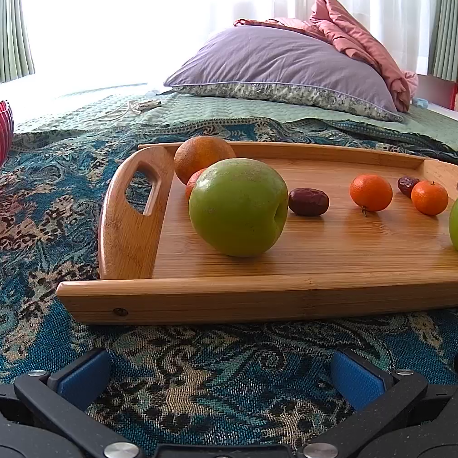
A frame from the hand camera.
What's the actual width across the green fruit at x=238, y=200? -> 5.4 cm
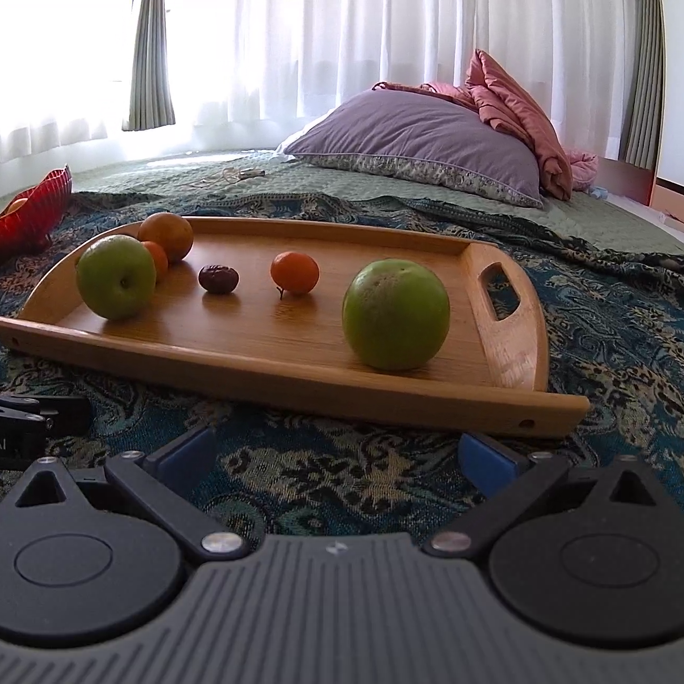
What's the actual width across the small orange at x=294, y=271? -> 3.3 cm
